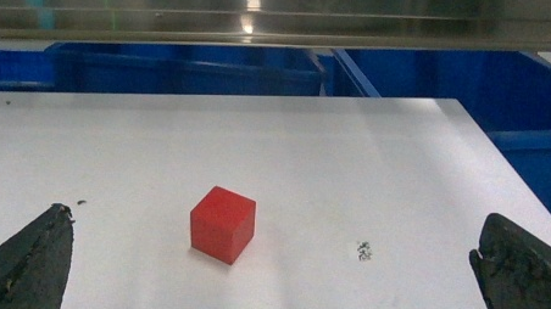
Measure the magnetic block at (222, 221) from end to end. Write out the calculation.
Physical size ≈ 4.8 cm
Edge pixels: (207, 255), (236, 193)
Size in the image = √((236 − 207)² + (255 − 193)²) = 68 px
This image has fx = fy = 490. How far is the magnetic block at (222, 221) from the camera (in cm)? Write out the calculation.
Distance from the camera = focal length × physical size ÷ size in the image = 490 × 4.8 ÷ 68 = 34.6 cm
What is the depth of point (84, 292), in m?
0.32
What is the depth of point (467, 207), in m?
0.41
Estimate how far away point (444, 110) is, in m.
0.55
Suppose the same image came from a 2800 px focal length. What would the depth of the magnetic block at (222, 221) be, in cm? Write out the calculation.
Distance from the camera = focal length × physical size ÷ size in the image = 2800 × 4.8 ÷ 68 = 197.6 cm
